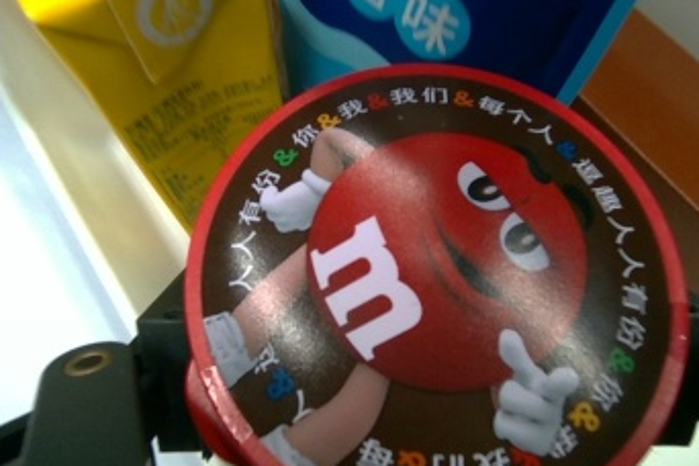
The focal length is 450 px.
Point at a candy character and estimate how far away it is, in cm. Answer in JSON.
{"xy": [442, 254], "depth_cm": 5.1}
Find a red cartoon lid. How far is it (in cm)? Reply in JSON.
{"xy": [436, 289], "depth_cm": 4.9}
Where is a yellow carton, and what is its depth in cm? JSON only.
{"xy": [164, 45], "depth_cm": 8.8}
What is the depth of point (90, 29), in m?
0.077
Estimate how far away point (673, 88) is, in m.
0.144
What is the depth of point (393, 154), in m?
0.056
